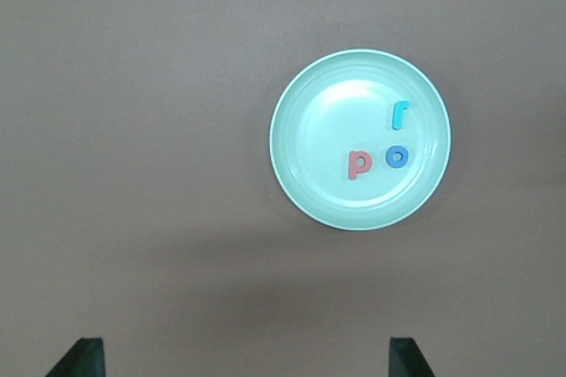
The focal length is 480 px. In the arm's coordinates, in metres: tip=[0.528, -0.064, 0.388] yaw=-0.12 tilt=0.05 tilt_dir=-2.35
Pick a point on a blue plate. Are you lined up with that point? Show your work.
Blue plate: at (358, 132)
Going straight down, the gripper lands at: (279, 180)
Error right in the image ≈ 0.089 m
Error up in the image ≈ 0.049 m
Image right, in the arm's axes = (cos(yaw), sin(yaw)) = (cos(-0.12), sin(-0.12)) = (0.993, -0.120)
Image up, in the arm's axes = (-sin(yaw), cos(yaw)) = (0.120, 0.993)
Move = error right × image right + error up × image up = 0.089 × (0.993, -0.120) + 0.049 × (0.120, 0.993) = (0.094, 0.038) m
New position = tip + move = (0.528, -0.064) + (0.094, 0.038) = (0.622, -0.026) m
Length of the move = √(0.094² + 0.038²) = 0.101 m
Lined up (within 0.02 m)? 0.101 ≥ 0.02, so no
